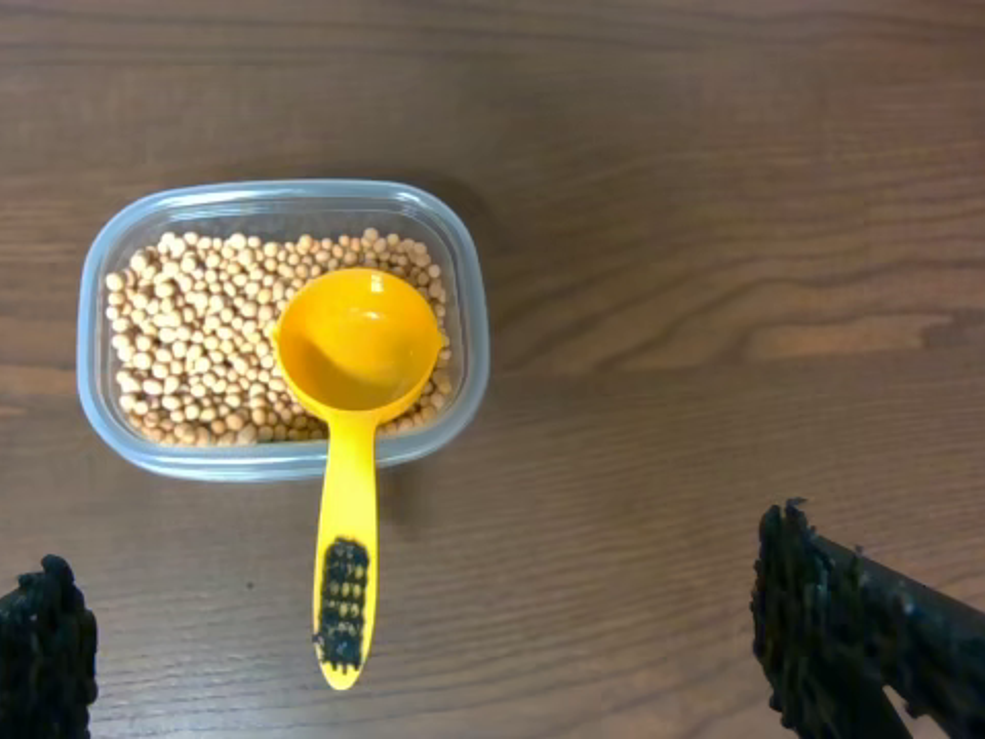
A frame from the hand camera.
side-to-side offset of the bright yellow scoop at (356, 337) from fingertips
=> 18 mm to the left.
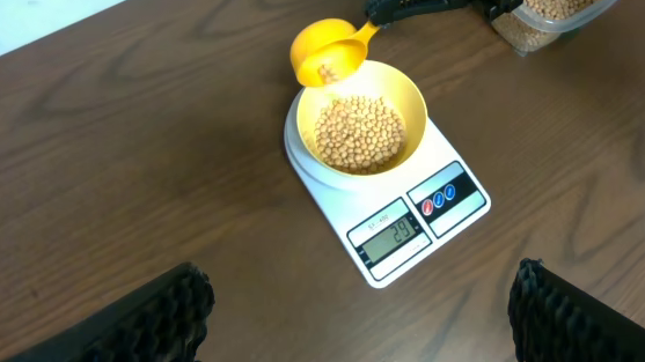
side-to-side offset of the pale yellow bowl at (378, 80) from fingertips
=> 14 mm to the right.
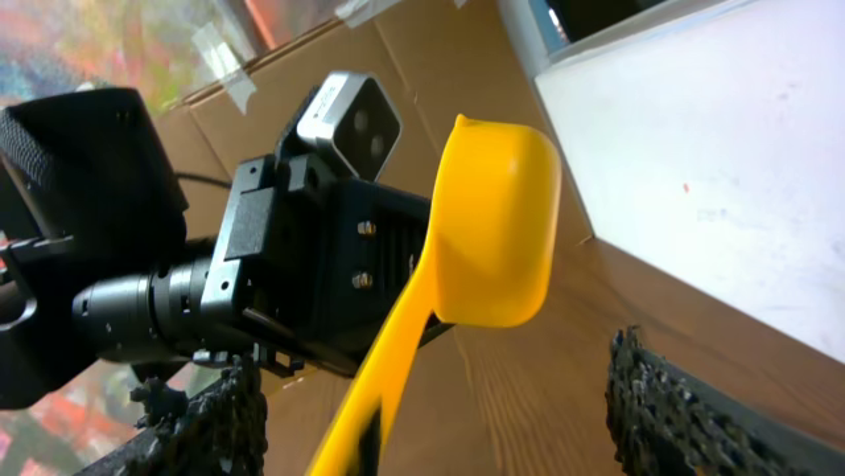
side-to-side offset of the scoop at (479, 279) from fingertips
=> 17 mm to the right.
